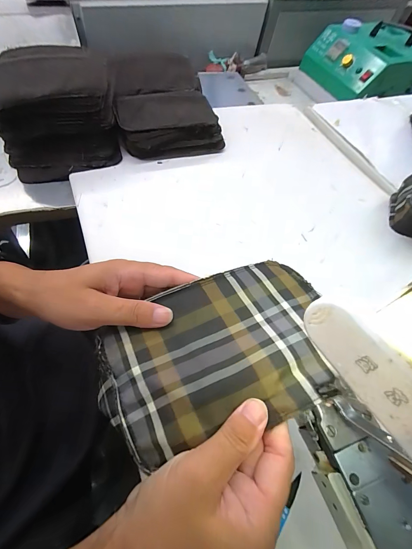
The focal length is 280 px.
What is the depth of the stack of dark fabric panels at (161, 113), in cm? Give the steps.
Opposite edges: (115, 116), (217, 116)
Actual size ~ 21.6 cm
Size in pixels = 217 - 115 = 102 px
Distance from the camera = focal length * actual size / size in pixels = 280 * 21.6 / 102 = 59.3 cm
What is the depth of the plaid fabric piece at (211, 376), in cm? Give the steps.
Opposite edges: (101, 378), (319, 296)
Actual size ~ 19.2 cm
Size in pixels = sqrt((319 - 101)**2 + (378 - 296)**2) = 233 px
Distance from the camera = focal length * actual size / size in pixels = 280 * 19.2 / 233 = 23.1 cm
